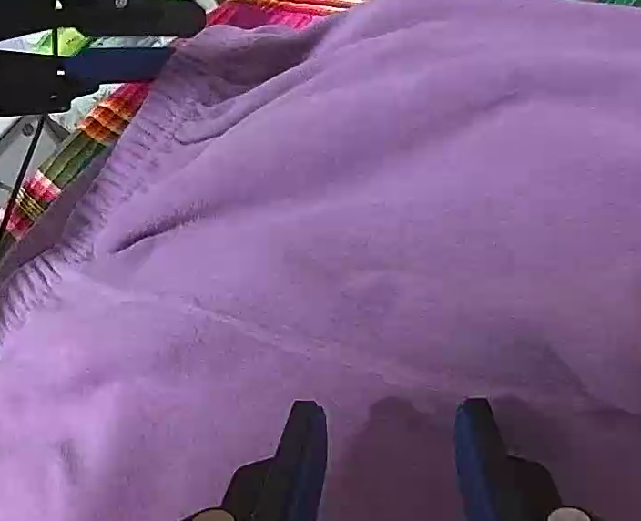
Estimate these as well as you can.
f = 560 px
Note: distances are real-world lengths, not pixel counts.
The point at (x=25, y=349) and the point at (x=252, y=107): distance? around 0.147 m
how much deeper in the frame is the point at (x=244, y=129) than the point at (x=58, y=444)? around 0.040 m
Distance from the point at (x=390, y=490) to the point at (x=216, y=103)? around 0.199 m
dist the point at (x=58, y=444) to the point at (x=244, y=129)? around 0.142 m
